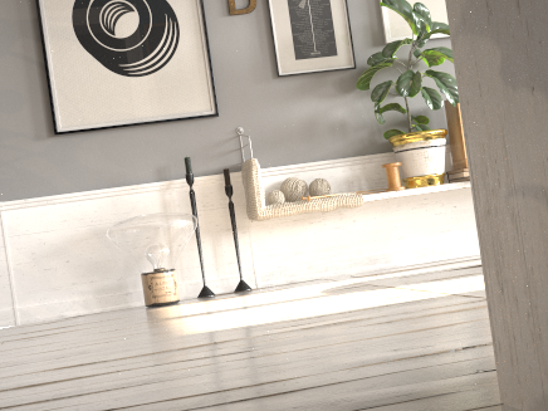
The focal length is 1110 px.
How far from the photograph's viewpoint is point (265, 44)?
5699 mm

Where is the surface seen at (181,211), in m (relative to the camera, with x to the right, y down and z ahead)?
(-0.46, 0.03, 5.59)

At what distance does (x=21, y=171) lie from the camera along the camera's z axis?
5.47 meters

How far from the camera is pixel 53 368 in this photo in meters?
3.07

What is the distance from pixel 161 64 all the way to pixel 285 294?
4.81 ft

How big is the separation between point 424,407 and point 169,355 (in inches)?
56.5

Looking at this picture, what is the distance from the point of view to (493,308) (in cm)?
162

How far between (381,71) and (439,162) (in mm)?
617

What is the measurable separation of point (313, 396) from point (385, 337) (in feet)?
2.55

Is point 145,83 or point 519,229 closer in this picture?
point 519,229

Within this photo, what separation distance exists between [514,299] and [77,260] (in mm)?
4172

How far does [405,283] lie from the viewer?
444cm

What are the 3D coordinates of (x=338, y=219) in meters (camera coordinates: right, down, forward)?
(0.34, 0.07, 5.73)

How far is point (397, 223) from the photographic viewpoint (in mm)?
5779

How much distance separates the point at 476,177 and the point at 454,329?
1097 millimetres

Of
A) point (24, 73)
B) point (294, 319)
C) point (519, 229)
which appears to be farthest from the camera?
point (24, 73)

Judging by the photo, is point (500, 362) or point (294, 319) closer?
point (500, 362)

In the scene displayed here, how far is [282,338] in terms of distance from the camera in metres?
3.02

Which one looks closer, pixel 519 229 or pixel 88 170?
pixel 519 229

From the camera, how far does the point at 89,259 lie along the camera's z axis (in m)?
5.51

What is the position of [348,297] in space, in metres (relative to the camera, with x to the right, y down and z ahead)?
(0.28, 0.34, 4.16)

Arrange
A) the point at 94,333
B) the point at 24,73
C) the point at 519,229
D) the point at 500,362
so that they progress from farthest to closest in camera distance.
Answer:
the point at 24,73 → the point at 94,333 → the point at 500,362 → the point at 519,229

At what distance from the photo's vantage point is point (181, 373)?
8.42ft
